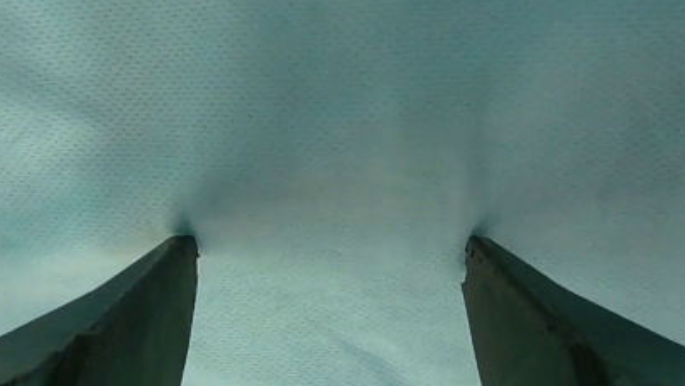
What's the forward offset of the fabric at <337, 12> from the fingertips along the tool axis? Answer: 0.022 meters along the approach axis.
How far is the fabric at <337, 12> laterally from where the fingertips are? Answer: Just about 0.002 meters to the right.
